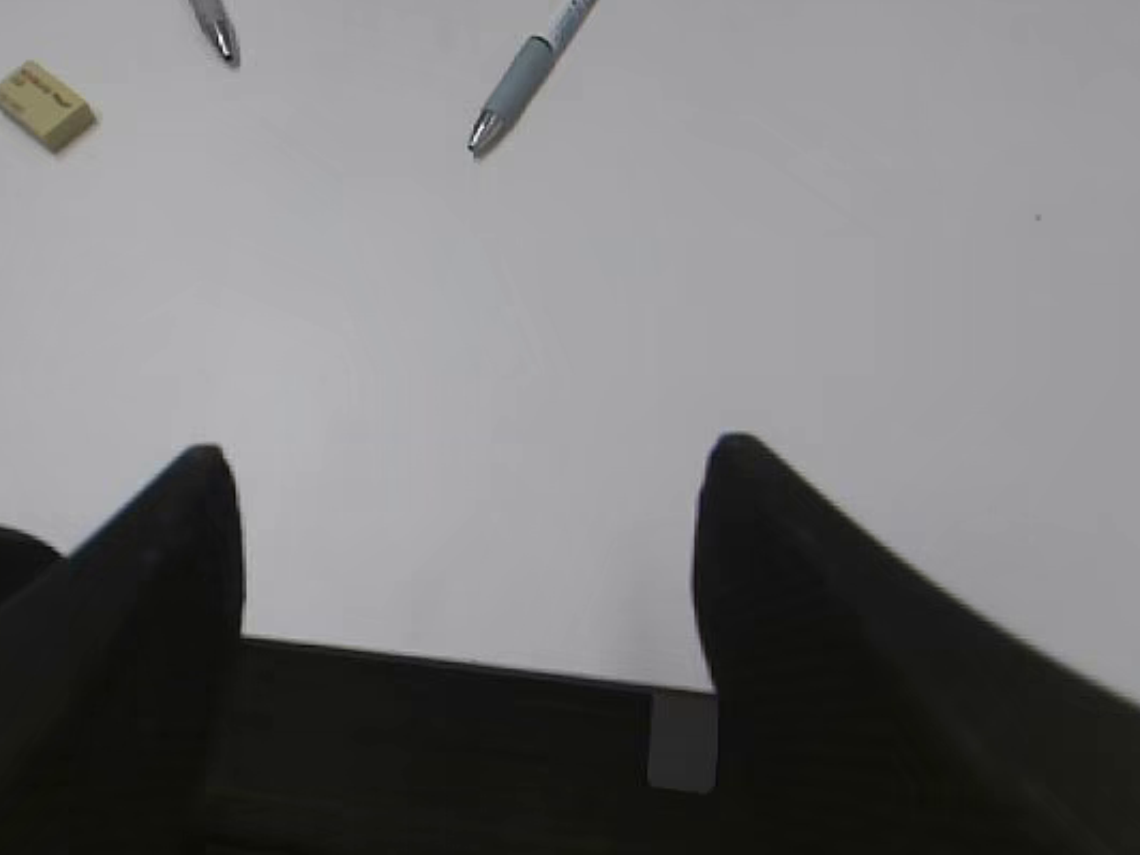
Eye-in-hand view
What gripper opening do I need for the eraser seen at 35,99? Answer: 2.2 cm
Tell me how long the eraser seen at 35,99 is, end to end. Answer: 3.3 cm
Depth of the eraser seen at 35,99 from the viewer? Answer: 38.8 cm
